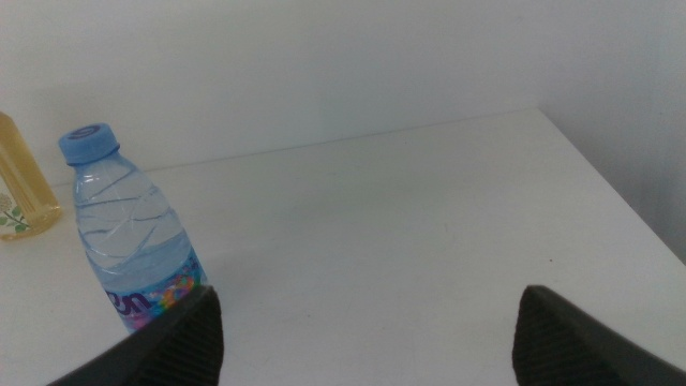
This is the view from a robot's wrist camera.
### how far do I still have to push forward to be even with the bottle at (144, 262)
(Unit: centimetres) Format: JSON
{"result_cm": 18.9}

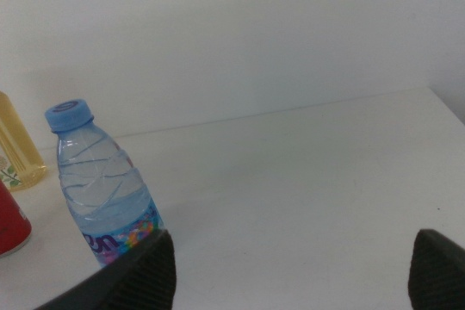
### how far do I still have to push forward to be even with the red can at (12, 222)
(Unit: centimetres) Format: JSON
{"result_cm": 27.5}

